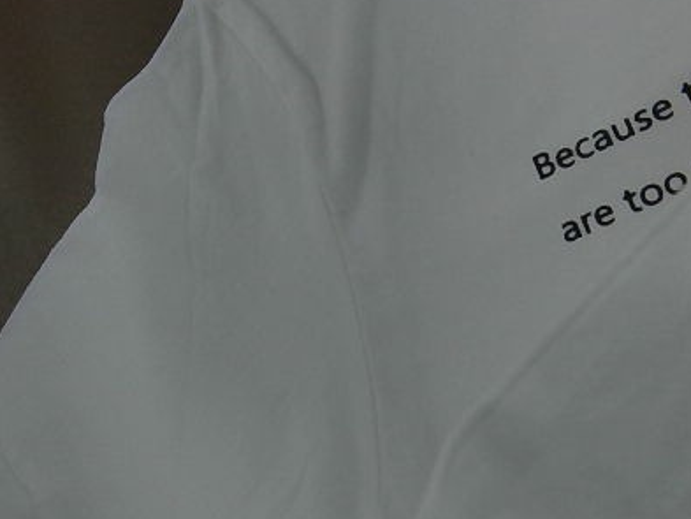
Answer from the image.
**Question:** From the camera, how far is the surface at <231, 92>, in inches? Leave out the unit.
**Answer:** 13.2

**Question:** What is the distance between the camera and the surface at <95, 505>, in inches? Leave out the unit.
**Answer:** 13.5

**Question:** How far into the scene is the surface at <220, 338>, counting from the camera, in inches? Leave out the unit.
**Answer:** 12.6

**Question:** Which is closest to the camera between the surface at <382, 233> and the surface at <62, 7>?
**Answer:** surface at <382, 233>

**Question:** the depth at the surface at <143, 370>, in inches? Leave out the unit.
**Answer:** 13.3

